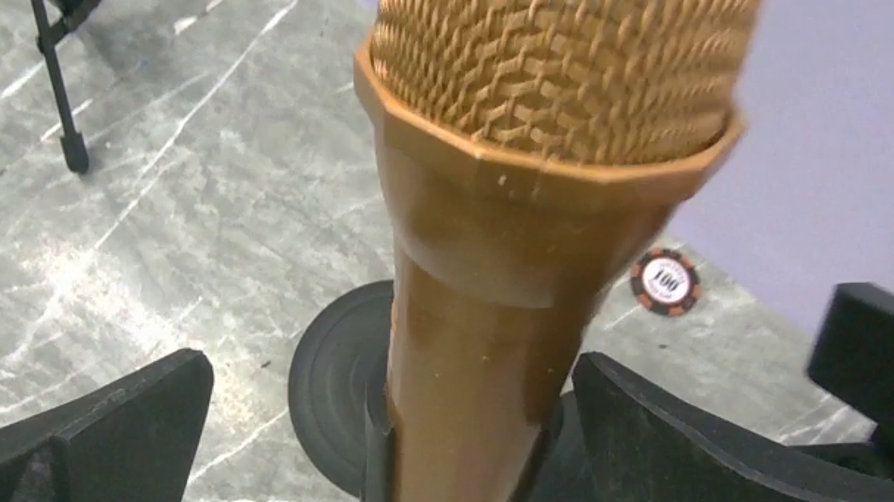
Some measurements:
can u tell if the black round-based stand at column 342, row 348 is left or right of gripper left
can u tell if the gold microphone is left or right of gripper right
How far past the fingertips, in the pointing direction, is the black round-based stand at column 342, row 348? 10.1 centimetres
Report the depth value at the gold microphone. 6.7 centimetres
